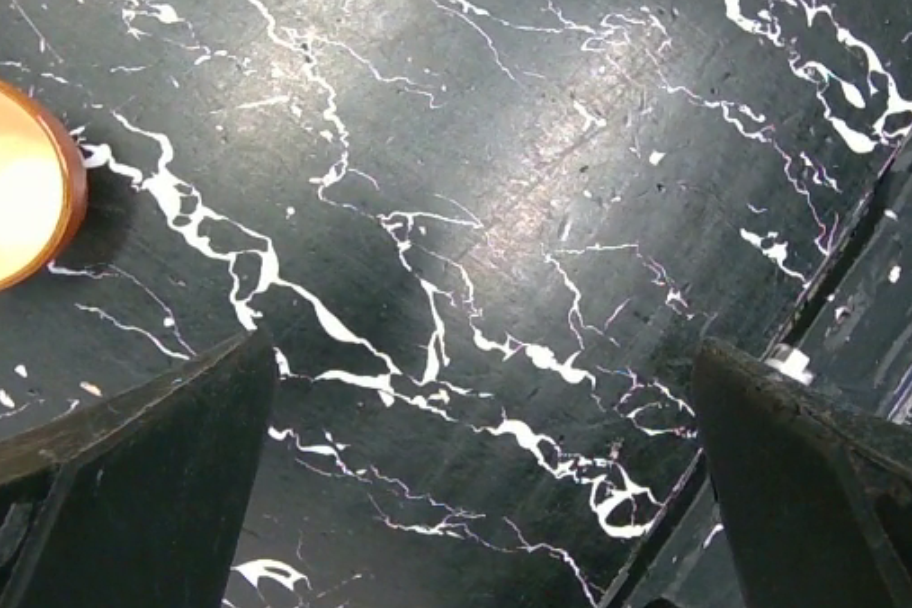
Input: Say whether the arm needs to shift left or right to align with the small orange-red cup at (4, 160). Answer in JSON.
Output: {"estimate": "left"}
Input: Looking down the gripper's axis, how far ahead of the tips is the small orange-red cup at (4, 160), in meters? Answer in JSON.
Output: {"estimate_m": 0.072}
